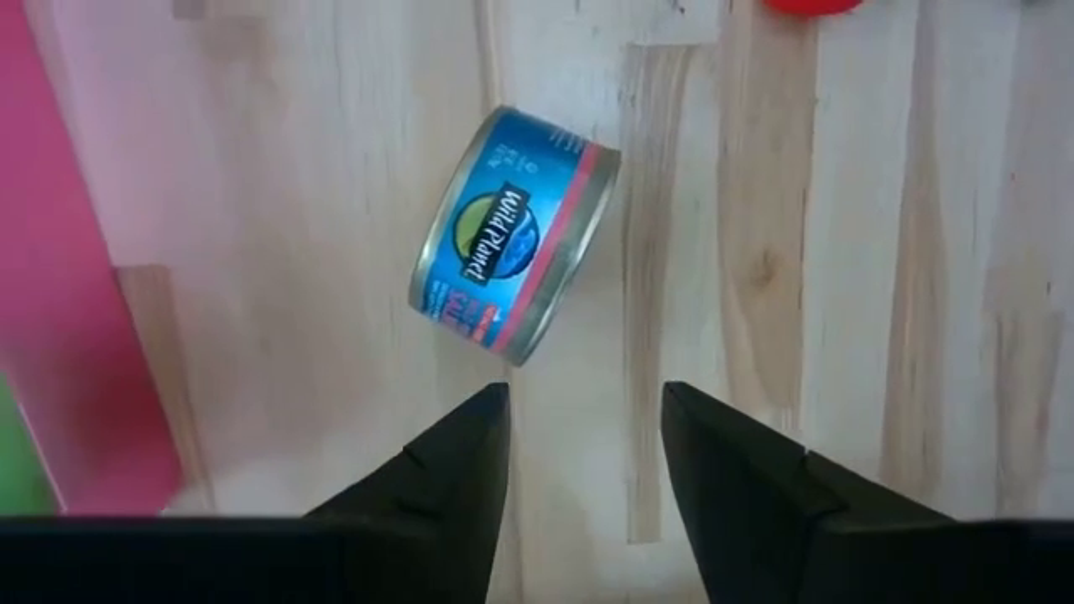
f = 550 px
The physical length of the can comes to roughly 0.07 m.
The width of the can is 0.04 m.
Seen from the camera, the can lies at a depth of 0.16 m.
